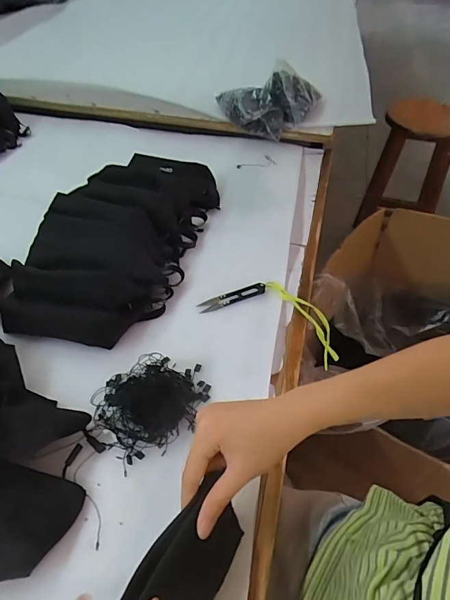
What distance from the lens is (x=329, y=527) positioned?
1.458ft

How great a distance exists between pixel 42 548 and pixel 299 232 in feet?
1.858

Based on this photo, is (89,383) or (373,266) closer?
(89,383)

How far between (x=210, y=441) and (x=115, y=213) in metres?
0.381

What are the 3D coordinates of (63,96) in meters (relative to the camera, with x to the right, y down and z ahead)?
(-0.375, -0.472, 0.938)

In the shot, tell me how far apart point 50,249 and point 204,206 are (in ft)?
0.927

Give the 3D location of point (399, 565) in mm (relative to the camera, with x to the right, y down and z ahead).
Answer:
(142, 216, 329)

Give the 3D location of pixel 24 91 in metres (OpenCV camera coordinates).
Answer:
(-0.462, -0.481, 0.933)

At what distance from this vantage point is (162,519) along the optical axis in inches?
15.72

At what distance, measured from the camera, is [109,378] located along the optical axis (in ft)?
1.646

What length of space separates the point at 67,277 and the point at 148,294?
4.25 inches

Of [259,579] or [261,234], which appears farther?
[261,234]

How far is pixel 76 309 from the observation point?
0.523 meters

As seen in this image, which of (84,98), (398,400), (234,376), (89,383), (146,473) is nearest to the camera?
(398,400)

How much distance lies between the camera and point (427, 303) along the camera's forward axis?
1221 millimetres

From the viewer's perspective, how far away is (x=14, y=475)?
0.383m

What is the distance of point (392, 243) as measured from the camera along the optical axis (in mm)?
1111

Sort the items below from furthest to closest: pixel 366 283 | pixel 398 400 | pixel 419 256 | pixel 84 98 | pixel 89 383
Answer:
pixel 366 283 → pixel 419 256 → pixel 84 98 → pixel 89 383 → pixel 398 400

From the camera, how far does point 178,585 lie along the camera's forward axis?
1.110 ft

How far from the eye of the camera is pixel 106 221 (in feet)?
1.894

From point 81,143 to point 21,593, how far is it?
77.5 cm

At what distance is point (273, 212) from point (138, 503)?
1.676 feet

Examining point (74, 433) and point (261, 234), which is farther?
point (261, 234)
